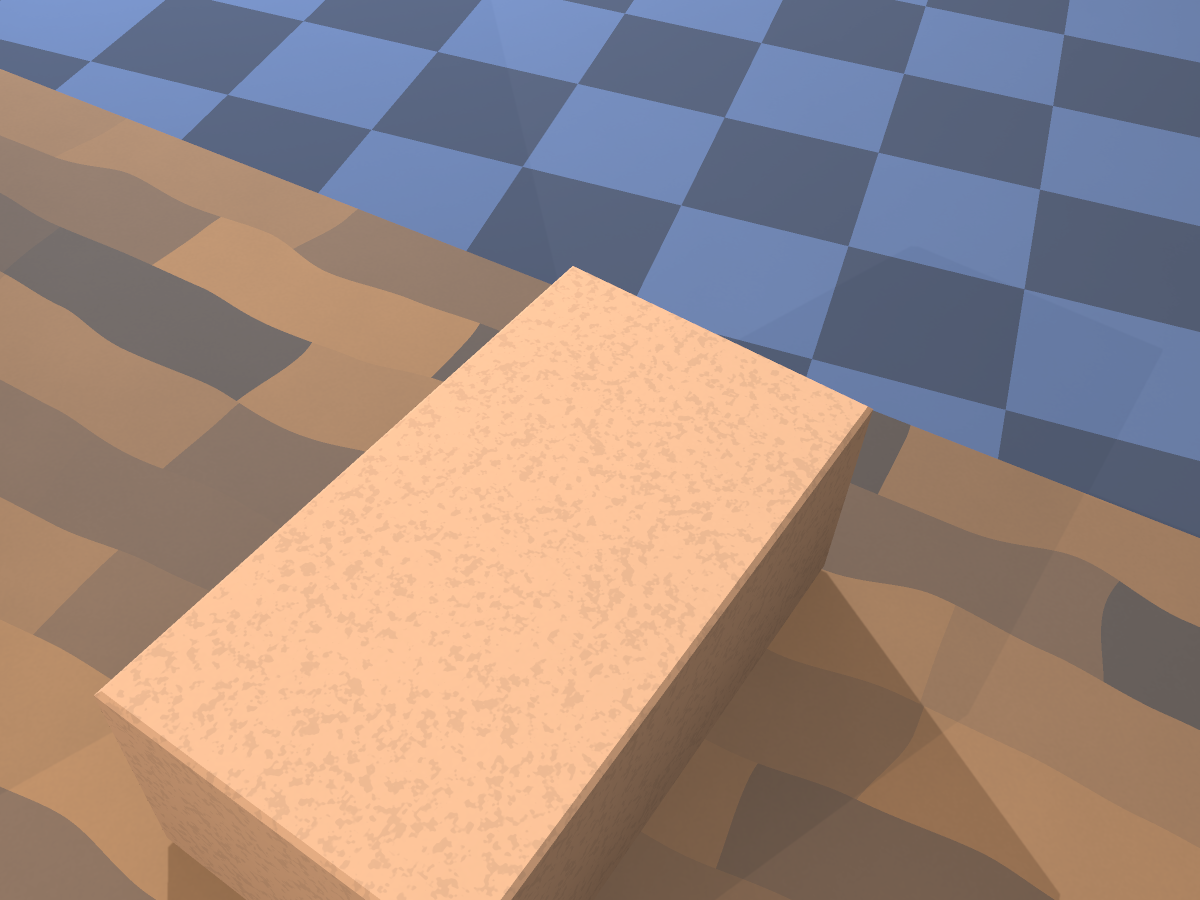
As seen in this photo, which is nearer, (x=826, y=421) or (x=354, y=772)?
(x=354, y=772)

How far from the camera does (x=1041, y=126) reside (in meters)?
0.331

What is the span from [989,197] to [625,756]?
0.209m

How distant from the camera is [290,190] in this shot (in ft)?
0.966

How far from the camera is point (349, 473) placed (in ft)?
0.584

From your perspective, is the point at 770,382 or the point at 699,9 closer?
the point at 770,382

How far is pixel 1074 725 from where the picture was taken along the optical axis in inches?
8.10

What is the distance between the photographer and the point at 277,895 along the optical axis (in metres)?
0.163

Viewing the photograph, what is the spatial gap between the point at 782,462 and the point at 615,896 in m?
0.071

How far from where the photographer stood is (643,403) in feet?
0.625

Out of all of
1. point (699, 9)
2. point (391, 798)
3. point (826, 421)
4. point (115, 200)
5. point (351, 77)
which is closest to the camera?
point (391, 798)

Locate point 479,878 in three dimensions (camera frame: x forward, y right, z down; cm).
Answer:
(13.8, -1.4, 4.9)

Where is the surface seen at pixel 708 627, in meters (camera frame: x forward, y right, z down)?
(0.163, 0.015, 0.024)

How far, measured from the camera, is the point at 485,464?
0.592 ft

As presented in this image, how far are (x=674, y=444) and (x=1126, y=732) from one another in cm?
9.5

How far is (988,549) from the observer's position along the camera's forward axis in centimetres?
23.0

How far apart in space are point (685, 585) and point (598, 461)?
0.026 meters
